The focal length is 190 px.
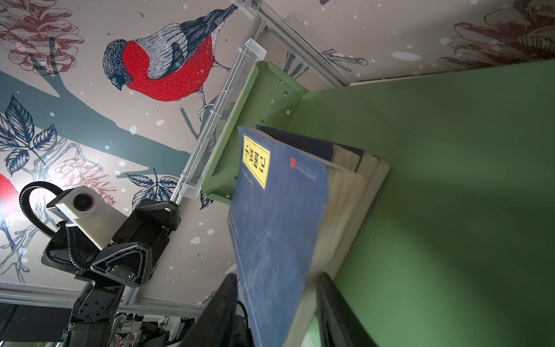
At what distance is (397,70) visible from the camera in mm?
517

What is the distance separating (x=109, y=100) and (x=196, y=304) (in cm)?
77.7

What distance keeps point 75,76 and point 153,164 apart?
27.2 cm

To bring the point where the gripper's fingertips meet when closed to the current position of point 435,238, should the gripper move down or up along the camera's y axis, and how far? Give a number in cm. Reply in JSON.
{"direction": "up", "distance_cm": 1.7}

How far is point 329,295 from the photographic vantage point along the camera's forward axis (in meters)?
0.08

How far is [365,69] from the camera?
591 millimetres

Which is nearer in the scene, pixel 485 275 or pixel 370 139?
pixel 485 275

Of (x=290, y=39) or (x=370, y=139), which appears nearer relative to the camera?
(x=370, y=139)

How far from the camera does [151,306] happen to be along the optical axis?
72.6cm

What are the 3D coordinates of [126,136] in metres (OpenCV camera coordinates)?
(-0.444, -0.093, 0.577)

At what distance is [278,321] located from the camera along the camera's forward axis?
112 millimetres

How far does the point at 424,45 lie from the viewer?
40.6cm

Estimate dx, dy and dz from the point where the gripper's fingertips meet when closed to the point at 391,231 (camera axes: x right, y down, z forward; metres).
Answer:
(0.072, -0.015, 0.026)

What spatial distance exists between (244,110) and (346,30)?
0.40 metres

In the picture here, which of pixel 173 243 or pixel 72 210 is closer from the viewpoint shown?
pixel 72 210

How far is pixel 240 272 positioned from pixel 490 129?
198mm

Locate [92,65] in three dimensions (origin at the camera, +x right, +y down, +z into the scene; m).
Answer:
(-0.481, -0.255, 0.507)

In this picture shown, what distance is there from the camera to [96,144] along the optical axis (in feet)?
1.83

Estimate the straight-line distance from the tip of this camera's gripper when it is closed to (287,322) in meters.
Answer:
0.03

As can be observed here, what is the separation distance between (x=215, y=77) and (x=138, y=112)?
0.24m

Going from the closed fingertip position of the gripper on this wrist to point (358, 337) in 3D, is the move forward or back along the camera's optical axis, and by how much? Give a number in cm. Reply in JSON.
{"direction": "back", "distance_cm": 3.5}

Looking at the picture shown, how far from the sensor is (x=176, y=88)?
1.903 feet

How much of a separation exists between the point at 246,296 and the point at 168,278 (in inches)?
30.12

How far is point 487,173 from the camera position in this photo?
0.304ft

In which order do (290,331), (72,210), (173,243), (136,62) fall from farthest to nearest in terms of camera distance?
(173,243)
(136,62)
(72,210)
(290,331)

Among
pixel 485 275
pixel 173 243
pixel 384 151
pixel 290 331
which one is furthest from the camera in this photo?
pixel 173 243

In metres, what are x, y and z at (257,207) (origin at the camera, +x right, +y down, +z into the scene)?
(-0.017, 0.031, 0.177)
